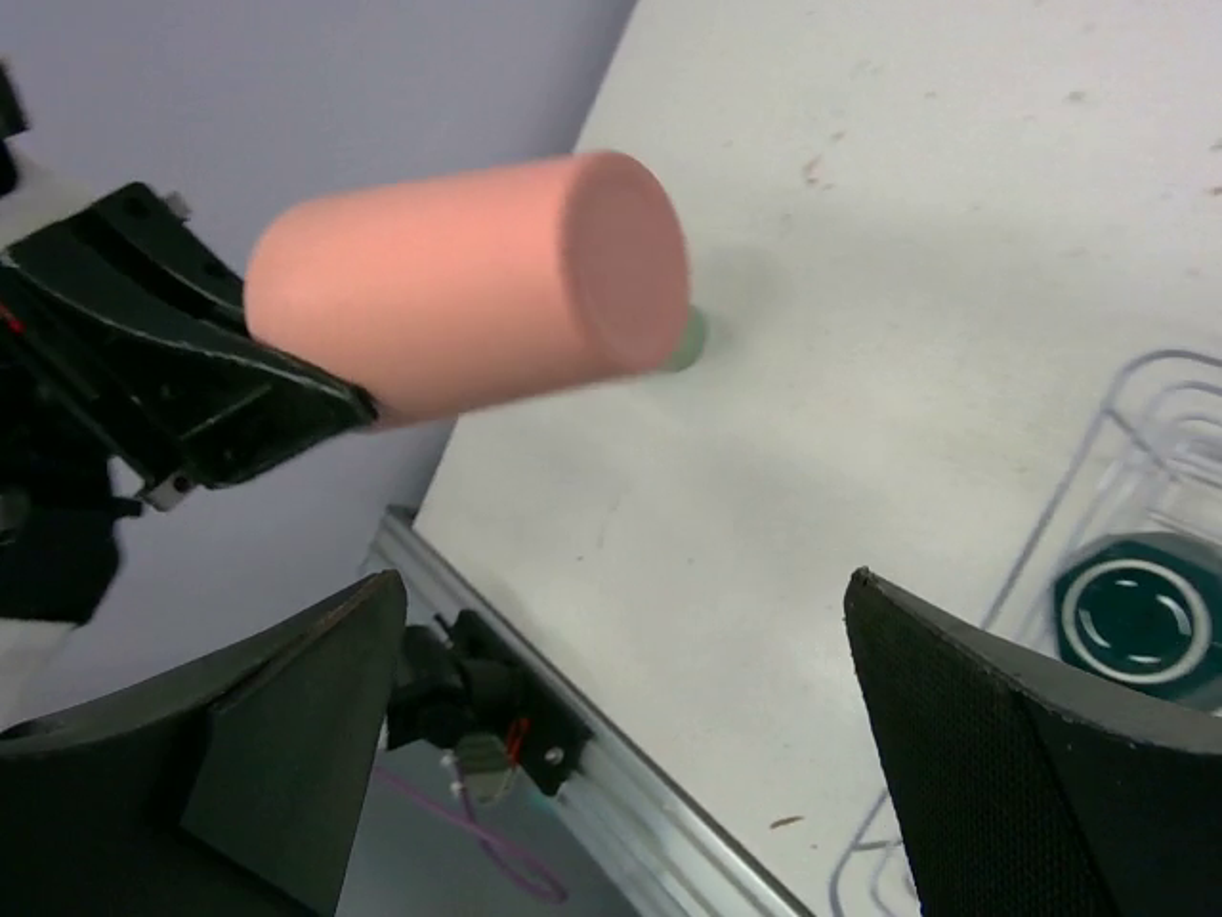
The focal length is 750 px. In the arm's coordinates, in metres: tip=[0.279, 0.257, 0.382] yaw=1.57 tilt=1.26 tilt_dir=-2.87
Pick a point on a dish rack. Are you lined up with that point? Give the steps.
Dish rack: at (1142, 472)
Spot straight below the gripper: (1054, 641)
Offset right in the picture ≈ 0.057 m
Offset up in the picture ≈ 0.088 m
Picture right, in the arm's axes = (cos(yaw), sin(yaw)) = (cos(1.57), sin(1.57)) = (0.001, 1.000)
Picture up, in the arm's axes = (-sin(yaw), cos(yaw)) = (-1.000, 0.001)
Move = offset right × picture right + offset up × picture up = 0.057 × (0.001, 1.000) + 0.088 × (-1.000, 0.001) = (-0.088, 0.057) m
Goal = tip + move = (0.279, 0.257) + (-0.088, 0.057) = (0.191, 0.314) m
Distance to move = √((-0.088)² + 0.057²) = 0.105 m
Lined up (within 0.02 m)? 0.105 ≥ 0.02, so no
